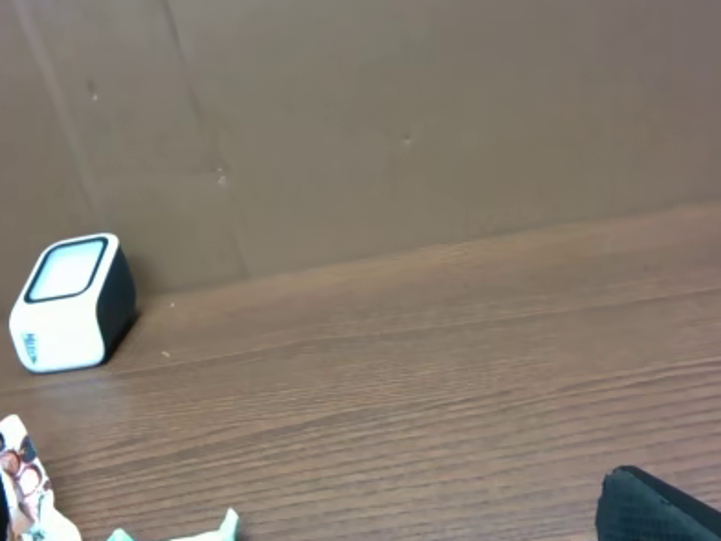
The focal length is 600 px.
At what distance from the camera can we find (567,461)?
1.103 ft

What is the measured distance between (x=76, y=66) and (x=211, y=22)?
144 mm

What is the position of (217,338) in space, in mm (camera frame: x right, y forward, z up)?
(-132, 538, -62)

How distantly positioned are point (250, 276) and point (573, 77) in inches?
14.78

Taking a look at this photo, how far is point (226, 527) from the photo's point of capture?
0.310 m

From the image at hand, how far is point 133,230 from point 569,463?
49.3 centimetres

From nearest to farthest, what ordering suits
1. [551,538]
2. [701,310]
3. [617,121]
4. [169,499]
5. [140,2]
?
[551,538]
[169,499]
[701,310]
[140,2]
[617,121]

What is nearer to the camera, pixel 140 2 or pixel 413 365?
pixel 413 365

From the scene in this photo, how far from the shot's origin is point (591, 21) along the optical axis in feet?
1.752

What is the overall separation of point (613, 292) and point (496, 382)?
0.145m

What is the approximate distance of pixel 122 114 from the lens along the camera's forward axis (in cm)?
57.8

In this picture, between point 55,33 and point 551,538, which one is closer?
point 551,538

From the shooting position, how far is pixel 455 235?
62.6 centimetres

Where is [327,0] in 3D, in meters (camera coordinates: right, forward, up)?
(-0.030, 0.531, 0.241)

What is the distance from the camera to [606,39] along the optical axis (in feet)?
1.773

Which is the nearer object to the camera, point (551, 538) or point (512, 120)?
point (551, 538)

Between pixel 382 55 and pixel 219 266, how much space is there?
10.98 inches

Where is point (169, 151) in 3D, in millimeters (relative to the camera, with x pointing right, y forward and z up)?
(-195, 594, 121)

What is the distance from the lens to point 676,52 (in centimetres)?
54.3

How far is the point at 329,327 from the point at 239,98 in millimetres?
240

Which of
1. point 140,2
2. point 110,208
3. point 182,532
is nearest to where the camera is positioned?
point 182,532

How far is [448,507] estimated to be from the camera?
1.056ft

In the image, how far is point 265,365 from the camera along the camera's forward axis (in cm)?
48.1
